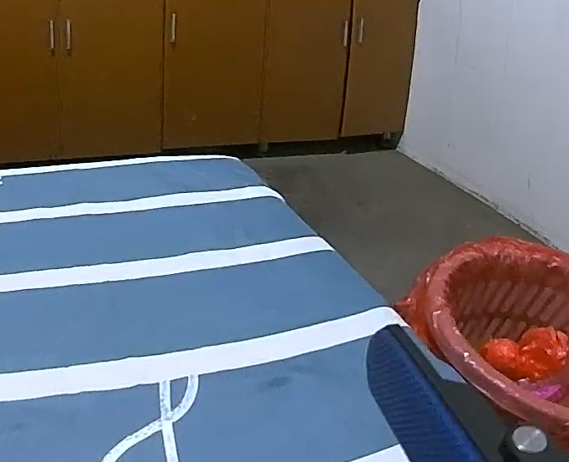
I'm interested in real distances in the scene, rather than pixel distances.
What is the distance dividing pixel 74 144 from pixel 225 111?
606 mm

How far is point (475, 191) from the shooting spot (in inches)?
81.70

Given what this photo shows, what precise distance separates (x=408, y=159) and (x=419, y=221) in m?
0.65

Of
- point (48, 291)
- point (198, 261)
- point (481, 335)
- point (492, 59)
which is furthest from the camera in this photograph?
point (492, 59)

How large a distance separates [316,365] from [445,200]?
1.78 metres

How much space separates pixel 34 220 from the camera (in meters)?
0.49

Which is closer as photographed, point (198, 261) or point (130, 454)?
point (130, 454)

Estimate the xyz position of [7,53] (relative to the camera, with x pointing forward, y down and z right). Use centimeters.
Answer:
(150.4, -62.0, -93.6)

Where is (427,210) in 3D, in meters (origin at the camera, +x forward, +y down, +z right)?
(1.914, -0.072, 0.552)

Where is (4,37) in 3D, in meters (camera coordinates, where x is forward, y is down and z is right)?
(1.472, -0.670, -0.937)

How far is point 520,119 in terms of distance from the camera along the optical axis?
1793mm

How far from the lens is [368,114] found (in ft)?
7.53

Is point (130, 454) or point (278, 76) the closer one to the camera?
point (130, 454)

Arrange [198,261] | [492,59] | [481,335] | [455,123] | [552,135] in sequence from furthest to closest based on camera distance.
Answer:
[455,123] > [492,59] > [552,135] > [481,335] > [198,261]

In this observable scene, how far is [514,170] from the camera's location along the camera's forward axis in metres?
1.86

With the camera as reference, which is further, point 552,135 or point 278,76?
point 278,76

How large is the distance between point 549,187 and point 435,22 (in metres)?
0.89

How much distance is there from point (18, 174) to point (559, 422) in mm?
651

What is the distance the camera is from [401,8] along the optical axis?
2119 millimetres

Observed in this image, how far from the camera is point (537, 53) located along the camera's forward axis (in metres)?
1.65

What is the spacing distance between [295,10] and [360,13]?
316 mm

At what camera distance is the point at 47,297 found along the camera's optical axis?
1.274ft

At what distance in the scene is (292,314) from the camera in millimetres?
418
